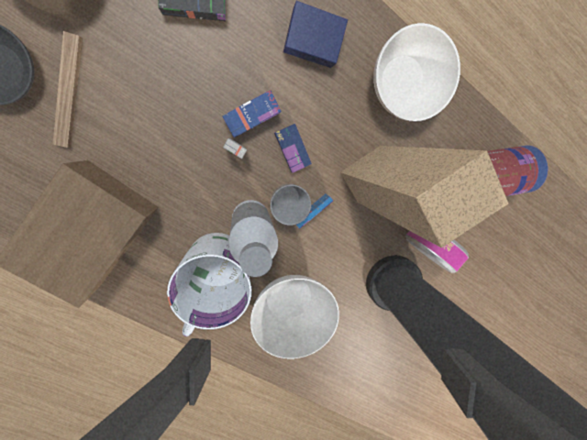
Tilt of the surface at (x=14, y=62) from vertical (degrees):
90 degrees
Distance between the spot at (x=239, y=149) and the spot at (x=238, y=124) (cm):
4.2cm
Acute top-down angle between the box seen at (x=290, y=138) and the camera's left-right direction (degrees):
66 degrees
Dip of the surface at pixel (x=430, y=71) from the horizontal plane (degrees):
46 degrees
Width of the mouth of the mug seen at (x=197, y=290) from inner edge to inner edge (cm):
9.0cm
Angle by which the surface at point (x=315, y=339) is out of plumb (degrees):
16 degrees
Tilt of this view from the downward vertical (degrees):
17 degrees
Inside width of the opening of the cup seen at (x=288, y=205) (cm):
5.0cm
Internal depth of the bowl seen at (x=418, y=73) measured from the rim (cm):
4.1cm
